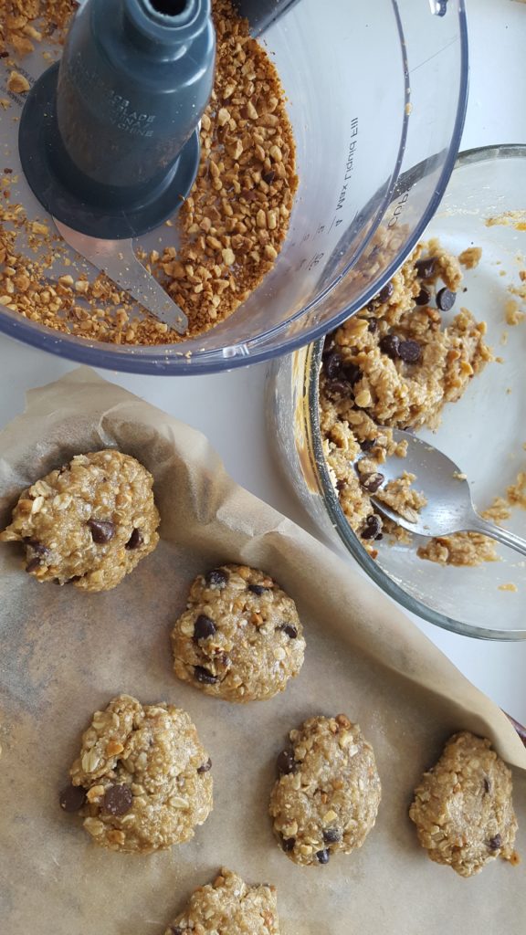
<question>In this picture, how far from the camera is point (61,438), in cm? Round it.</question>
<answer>48 centimetres.</answer>
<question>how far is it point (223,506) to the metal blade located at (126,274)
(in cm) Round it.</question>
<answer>10 centimetres.</answer>
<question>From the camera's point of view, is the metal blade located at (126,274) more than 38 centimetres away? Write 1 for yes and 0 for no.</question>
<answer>1</answer>
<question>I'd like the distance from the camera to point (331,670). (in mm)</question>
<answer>531 millimetres.</answer>
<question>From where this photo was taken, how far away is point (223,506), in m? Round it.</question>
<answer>0.49 metres.</answer>
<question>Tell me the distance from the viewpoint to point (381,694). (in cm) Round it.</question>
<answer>54 centimetres.</answer>
